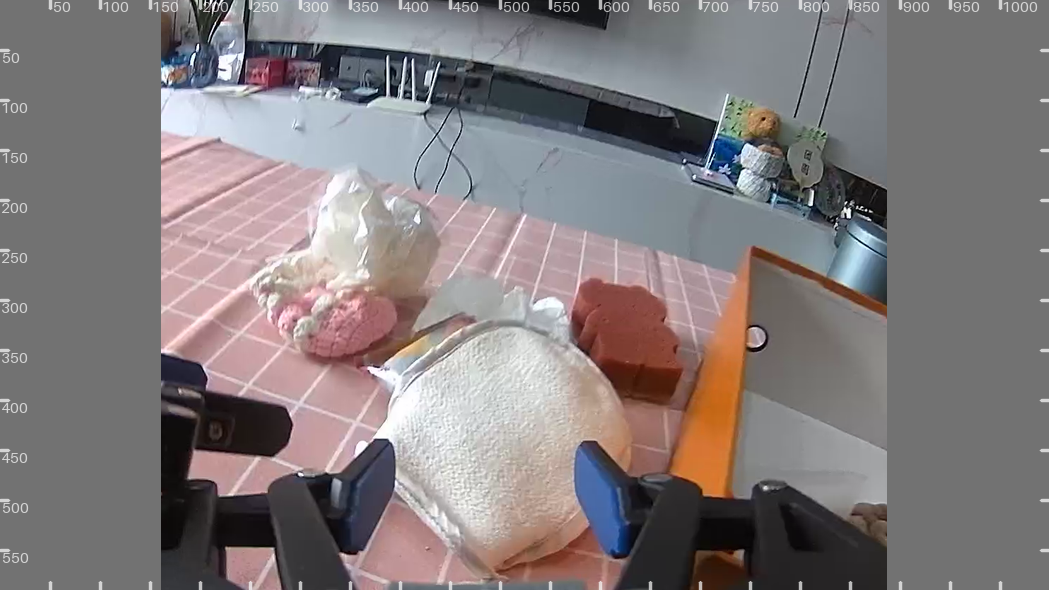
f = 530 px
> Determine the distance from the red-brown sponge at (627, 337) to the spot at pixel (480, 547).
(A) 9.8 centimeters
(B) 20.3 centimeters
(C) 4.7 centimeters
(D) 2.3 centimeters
(B)
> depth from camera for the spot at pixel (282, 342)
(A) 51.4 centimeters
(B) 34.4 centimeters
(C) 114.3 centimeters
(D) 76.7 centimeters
(B)
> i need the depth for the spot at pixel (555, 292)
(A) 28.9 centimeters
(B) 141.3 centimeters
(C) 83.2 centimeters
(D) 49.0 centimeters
(D)
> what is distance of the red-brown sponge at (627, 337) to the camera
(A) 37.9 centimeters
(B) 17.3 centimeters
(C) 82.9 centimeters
(A)
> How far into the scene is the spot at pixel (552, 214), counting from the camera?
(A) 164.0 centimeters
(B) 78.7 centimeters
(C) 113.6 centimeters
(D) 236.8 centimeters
(A)
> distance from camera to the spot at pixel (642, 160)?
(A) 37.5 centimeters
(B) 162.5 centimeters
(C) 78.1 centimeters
(B)
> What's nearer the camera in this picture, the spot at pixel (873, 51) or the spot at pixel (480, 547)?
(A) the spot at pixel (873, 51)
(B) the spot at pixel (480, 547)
(B)
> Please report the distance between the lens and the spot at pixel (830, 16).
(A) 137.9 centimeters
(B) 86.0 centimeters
(A)
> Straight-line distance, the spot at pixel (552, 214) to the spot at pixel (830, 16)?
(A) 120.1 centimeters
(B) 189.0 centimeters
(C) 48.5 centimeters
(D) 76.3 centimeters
(A)
